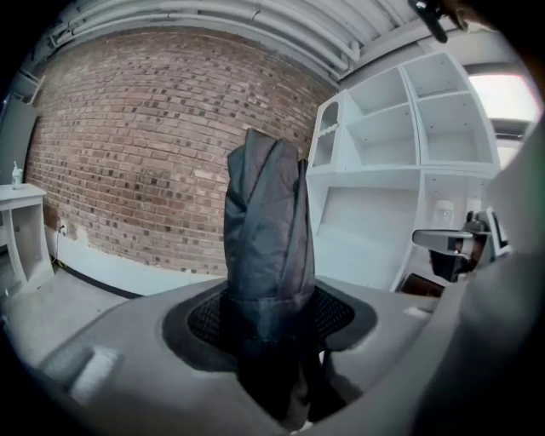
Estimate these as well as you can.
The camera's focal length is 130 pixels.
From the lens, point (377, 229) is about 649 mm away.
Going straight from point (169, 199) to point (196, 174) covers 241 mm.
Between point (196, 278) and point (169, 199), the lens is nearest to point (169, 199).
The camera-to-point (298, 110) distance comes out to 906 mm.
